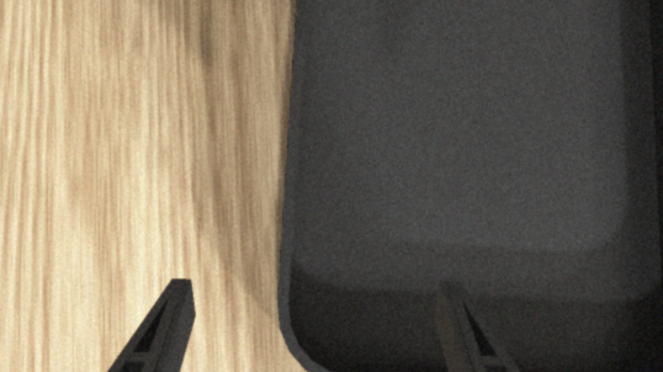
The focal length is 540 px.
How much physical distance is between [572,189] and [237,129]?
0.141 m

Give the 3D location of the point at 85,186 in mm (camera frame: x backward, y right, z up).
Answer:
(-209, -97, 0)

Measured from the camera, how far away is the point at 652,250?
0.746 feet

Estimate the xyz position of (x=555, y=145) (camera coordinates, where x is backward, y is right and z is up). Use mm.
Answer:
(-229, 94, 17)

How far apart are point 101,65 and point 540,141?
18.5 cm

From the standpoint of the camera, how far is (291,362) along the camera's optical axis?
0.209 meters

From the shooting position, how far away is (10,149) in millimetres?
208

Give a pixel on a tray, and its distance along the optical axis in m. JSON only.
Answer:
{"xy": [499, 166], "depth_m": 0.225}

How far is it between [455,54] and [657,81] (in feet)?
0.289

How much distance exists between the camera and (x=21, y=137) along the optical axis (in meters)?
0.209

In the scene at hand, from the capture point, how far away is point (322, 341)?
209 mm

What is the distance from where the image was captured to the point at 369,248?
0.706 feet

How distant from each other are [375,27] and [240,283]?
0.120 metres

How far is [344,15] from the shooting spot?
0.227 metres

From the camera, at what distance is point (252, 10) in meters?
0.226
